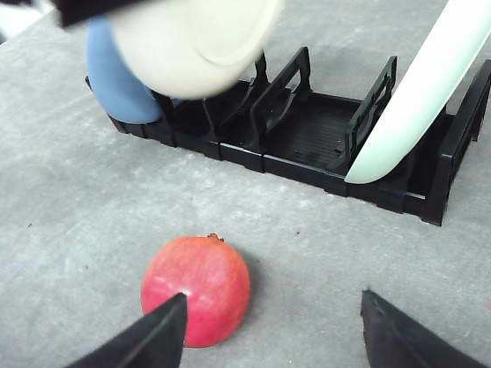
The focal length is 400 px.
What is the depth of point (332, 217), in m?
0.355
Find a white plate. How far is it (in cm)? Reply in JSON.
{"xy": [196, 44], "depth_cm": 27.4}
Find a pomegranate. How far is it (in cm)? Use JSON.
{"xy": [197, 290], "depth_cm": 26.3}
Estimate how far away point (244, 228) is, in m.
0.370
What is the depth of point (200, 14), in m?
0.265
